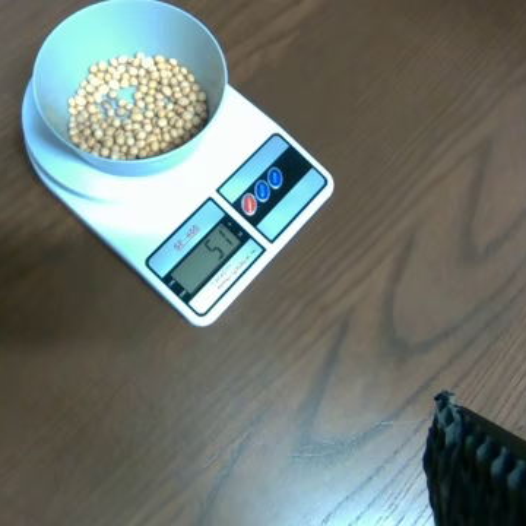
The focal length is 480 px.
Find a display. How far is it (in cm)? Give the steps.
Pixel: (221, 243)
Opposite edges: (179, 284), (231, 233)
Size in pixels = √((231 − 179)² + (284 − 233)²) = 73 px
Physical size ≈ 5.2 cm
Distance = focal length × physical size / size in pixels = 480 × 5.2 / 73 = 34.2 cm
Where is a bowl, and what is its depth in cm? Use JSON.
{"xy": [116, 28], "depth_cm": 32.4}
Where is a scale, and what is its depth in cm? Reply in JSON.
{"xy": [197, 221], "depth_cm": 33.7}
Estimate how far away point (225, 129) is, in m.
0.356
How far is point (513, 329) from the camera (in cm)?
35.0
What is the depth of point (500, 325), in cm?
35.0
